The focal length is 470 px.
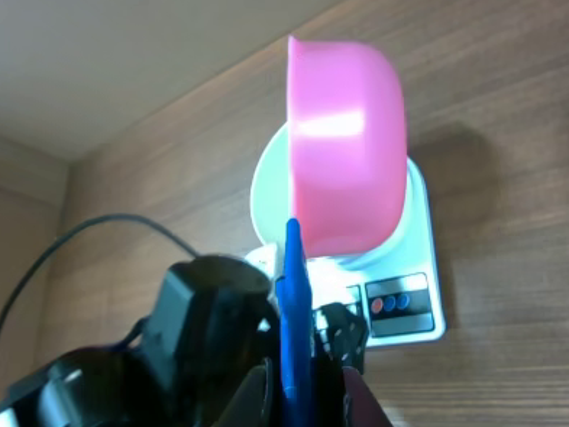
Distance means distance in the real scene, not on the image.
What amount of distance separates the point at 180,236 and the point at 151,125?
11.08 inches

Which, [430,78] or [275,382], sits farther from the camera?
[430,78]

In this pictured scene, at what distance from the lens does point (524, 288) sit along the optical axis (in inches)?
15.64

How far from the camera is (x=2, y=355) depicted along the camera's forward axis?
916 mm

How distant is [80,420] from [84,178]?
859 millimetres

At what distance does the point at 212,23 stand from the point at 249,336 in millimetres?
546

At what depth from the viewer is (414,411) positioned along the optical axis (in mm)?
429

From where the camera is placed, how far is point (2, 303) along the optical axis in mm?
938

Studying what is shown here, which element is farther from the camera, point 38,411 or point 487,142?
point 487,142

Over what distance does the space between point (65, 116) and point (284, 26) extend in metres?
0.49

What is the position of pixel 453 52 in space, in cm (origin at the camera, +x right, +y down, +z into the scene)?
(18.9, -17.9, 51.4)

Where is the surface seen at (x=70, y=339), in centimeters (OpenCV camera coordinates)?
(-39.3, 23.2, 87.8)

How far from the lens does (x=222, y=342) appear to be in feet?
1.00

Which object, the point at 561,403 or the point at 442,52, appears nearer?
the point at 561,403

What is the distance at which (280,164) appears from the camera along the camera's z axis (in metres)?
0.51

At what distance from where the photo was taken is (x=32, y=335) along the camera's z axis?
37.79 inches

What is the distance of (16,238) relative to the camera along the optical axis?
985 millimetres

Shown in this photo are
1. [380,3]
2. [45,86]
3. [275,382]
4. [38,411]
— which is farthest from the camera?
[45,86]

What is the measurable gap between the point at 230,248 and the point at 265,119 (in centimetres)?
19.5

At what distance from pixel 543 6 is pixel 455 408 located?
0.40m

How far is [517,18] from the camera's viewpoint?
47.6cm

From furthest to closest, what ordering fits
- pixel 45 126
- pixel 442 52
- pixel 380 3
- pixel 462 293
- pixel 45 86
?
pixel 45 126 → pixel 45 86 → pixel 380 3 → pixel 442 52 → pixel 462 293

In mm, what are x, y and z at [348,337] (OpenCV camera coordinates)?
(53, 103, 387)
